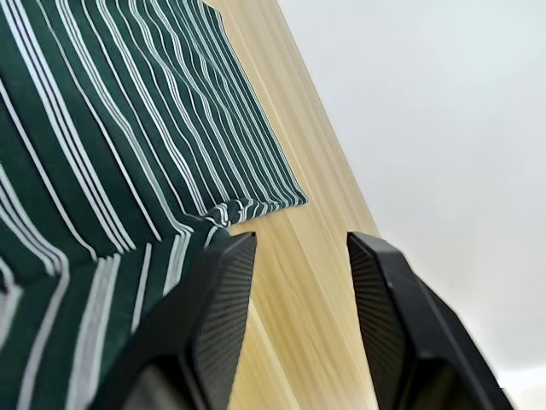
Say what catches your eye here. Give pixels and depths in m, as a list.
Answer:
- striped cloth [78,154]: 0.145 m

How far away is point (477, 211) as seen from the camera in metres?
0.654

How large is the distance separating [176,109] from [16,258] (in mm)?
170

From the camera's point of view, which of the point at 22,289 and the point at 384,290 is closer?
the point at 384,290

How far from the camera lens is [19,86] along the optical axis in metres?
0.131

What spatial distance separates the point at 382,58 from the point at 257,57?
381 millimetres

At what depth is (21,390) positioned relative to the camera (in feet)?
0.300

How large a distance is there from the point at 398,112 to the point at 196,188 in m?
0.638

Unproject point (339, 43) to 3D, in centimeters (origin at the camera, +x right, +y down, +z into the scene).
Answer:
(16.0, -45.6, 67.2)

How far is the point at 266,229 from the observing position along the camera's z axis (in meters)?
0.284

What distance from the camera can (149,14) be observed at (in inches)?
10.05

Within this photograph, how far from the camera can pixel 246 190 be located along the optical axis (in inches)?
10.96

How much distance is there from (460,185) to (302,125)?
1.459 ft

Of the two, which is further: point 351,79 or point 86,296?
point 351,79

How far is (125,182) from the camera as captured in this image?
0.522ft

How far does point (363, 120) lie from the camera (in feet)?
2.281

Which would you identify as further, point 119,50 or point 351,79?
point 351,79

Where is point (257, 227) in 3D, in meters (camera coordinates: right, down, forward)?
(-0.022, 0.008, 0.270)
